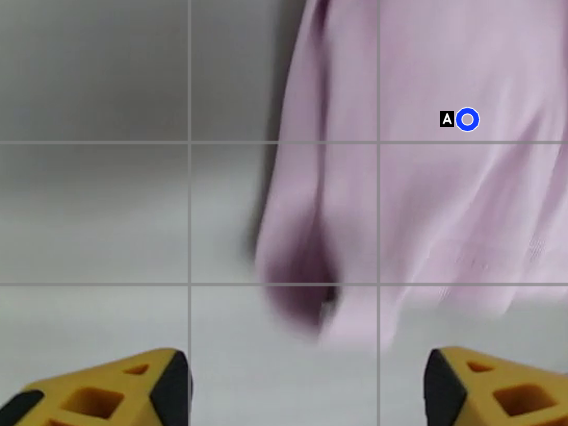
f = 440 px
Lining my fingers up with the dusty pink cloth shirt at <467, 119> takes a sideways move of 7.6 cm right.
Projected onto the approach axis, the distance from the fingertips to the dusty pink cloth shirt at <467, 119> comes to 11.7 cm.
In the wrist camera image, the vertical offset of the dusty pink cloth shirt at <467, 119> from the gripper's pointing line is 1.6 cm up.
